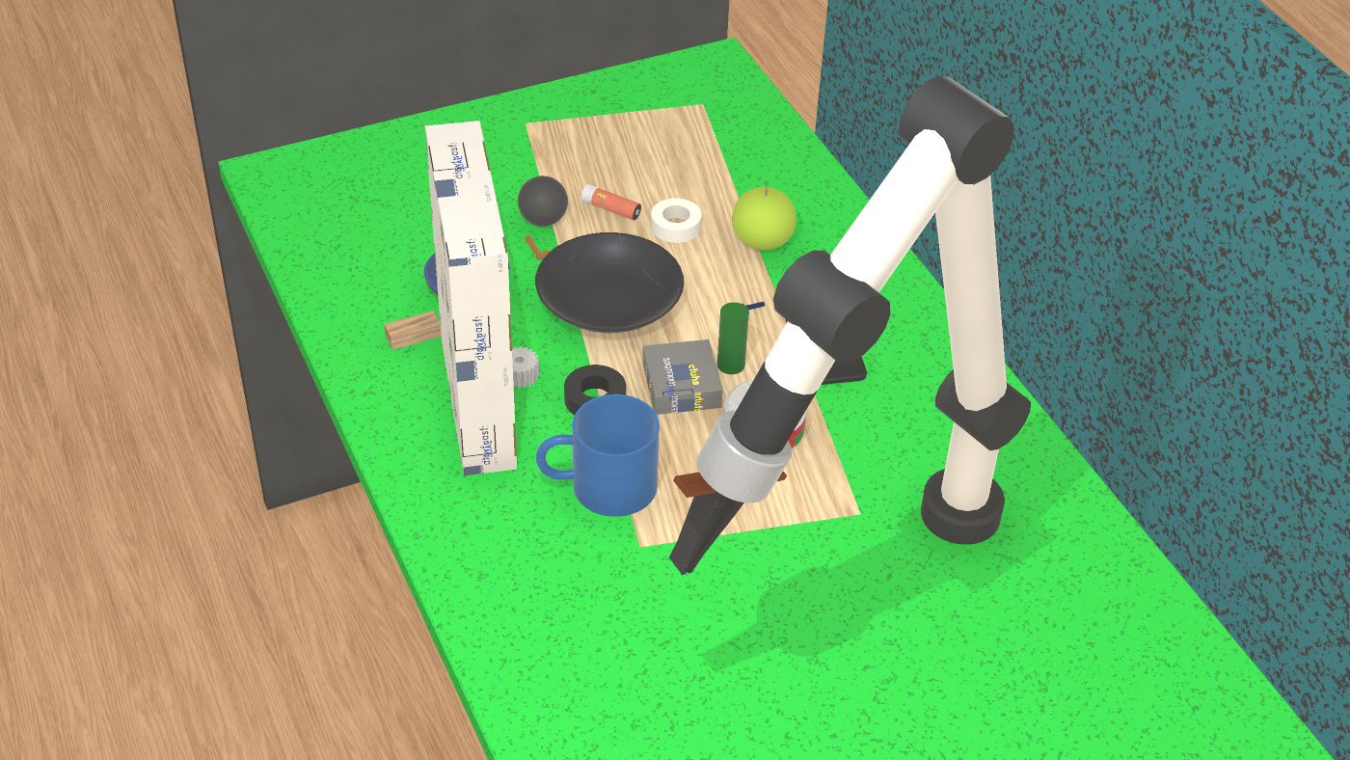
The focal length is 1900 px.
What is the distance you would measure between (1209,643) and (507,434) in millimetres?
707

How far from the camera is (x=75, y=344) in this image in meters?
3.001

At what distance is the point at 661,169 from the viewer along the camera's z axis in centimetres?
228.8

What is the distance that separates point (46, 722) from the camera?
2490mm

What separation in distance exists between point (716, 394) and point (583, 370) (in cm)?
14.4

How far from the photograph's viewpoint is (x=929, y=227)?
8.039 feet

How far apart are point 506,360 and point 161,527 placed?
1.108m

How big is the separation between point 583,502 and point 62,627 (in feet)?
3.461

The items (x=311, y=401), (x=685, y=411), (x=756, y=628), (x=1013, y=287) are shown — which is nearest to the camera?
(x=756, y=628)

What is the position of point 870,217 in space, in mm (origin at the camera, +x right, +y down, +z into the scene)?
(149, -124, 1444)

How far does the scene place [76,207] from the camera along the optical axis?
3.242 m

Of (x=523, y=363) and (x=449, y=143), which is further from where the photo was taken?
(x=523, y=363)

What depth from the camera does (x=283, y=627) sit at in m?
2.613

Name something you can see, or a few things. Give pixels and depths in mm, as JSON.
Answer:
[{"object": "ball", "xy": [542, 201], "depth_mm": 2163}, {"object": "box", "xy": [682, 376], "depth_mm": 1994}]

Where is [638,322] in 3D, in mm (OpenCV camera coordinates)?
(-40, -63, 2080)

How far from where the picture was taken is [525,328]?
2080 mm

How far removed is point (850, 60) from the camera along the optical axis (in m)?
2.526
